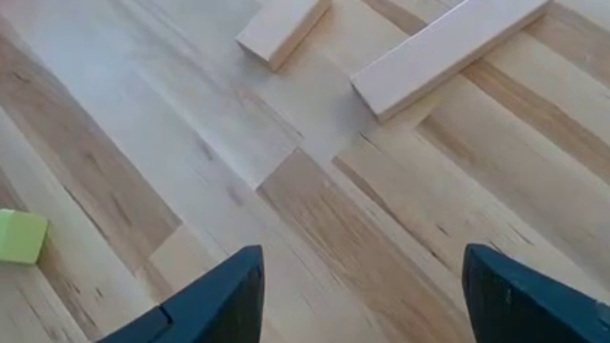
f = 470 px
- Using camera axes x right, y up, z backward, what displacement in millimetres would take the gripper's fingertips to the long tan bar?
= (62, 100, -161)
